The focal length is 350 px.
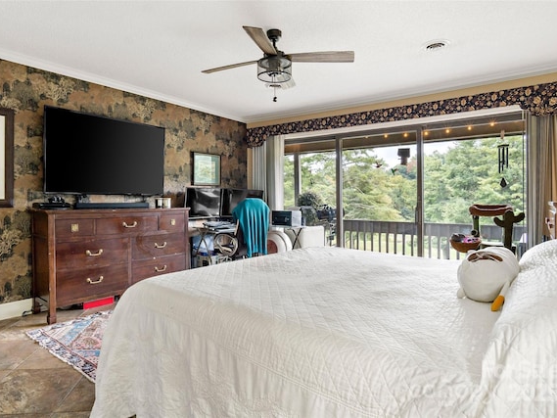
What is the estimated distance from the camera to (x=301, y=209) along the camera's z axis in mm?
5297

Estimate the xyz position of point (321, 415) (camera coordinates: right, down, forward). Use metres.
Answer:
(0.12, 0.60, 1.01)

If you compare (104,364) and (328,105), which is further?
(328,105)

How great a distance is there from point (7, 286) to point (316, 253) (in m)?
2.99

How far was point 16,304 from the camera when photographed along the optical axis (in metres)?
3.28

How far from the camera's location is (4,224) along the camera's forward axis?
321 cm

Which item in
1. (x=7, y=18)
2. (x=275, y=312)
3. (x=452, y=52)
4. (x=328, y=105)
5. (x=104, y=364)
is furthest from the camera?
(x=328, y=105)

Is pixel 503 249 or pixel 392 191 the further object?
pixel 392 191

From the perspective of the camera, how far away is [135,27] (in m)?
2.69

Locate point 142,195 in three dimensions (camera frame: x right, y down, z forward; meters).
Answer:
(-1.69, -0.17, 4.27)

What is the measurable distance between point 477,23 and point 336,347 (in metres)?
2.79

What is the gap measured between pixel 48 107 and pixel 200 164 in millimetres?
2119

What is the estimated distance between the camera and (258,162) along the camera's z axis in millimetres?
5770

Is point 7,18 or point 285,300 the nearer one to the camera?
point 285,300

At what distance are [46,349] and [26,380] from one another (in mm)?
456

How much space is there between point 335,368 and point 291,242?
383cm

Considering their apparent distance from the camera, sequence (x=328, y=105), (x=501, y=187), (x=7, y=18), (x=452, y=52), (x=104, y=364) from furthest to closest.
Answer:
1. (x=328, y=105)
2. (x=501, y=187)
3. (x=452, y=52)
4. (x=7, y=18)
5. (x=104, y=364)

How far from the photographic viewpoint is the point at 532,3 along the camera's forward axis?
241 cm

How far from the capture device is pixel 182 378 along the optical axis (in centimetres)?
143

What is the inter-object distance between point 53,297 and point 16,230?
0.79m

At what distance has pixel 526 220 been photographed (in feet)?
12.3

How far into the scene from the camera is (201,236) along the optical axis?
474 cm

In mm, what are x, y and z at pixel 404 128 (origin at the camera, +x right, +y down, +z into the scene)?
(1667, -1062, 4625)
